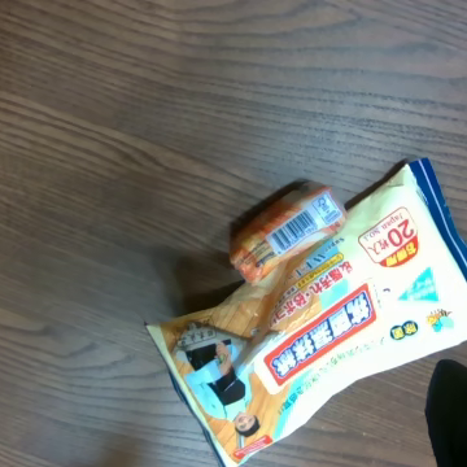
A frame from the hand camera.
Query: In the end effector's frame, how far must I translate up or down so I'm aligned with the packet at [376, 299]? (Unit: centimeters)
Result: Down 9.1 cm.
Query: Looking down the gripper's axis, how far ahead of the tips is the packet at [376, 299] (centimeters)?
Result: ~16.5 cm.
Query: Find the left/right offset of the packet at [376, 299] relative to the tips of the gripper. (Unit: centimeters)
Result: Right 12.0 cm.
